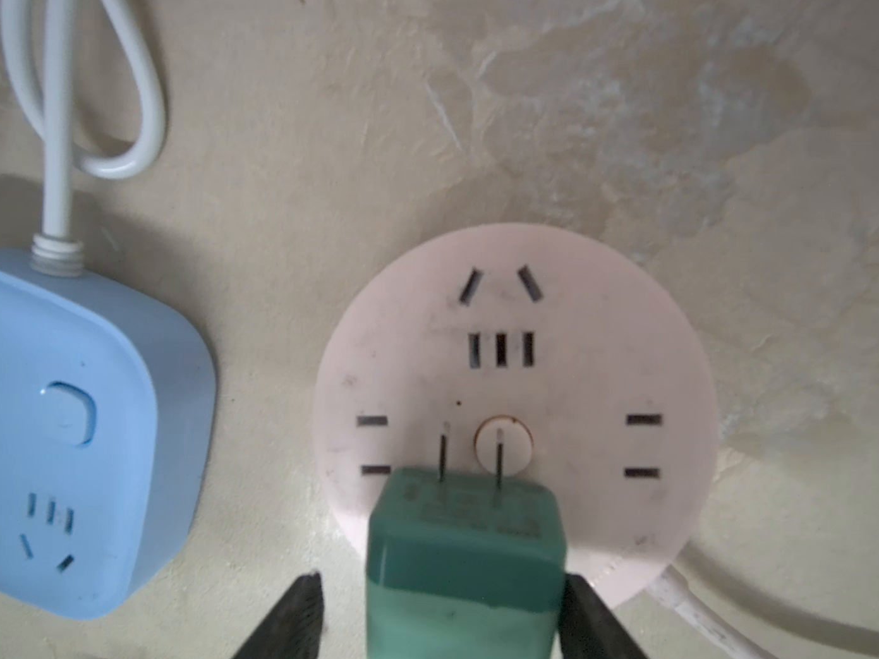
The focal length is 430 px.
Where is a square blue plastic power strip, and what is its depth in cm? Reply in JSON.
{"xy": [36, 388], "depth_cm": 11.9}
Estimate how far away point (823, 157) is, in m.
0.111
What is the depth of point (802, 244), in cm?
11.5
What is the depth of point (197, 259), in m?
0.138
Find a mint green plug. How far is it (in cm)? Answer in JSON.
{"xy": [466, 543], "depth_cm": 8.6}
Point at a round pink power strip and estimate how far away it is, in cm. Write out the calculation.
Pixel: (512, 319)
Edge pixels: (321, 363), (717, 444)
Apparent span = sqrt((717 - 321)**2 + (444 - 363)**2) = 404 px
Real span ~ 9.7 cm
Distance = focal length * real span / apparent span = 430 * 9.7 / 404 = 10.3 cm
